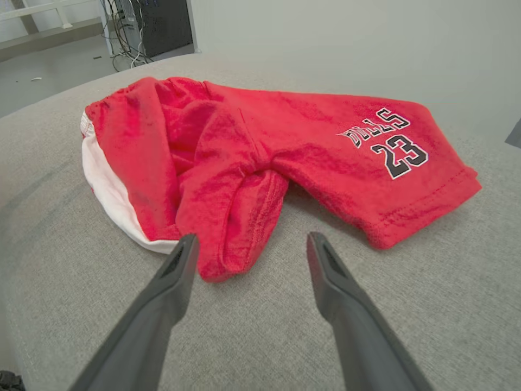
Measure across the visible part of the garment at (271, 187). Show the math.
Physical size: about 28.8 cm
Endpoints: (82, 168), (457, 206)
Apparent size = sqrt((457 - 82)^2 + (206 - 168)^2) = 377 px
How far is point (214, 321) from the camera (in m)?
0.16
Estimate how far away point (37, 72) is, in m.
1.39
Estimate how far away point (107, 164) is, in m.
0.22
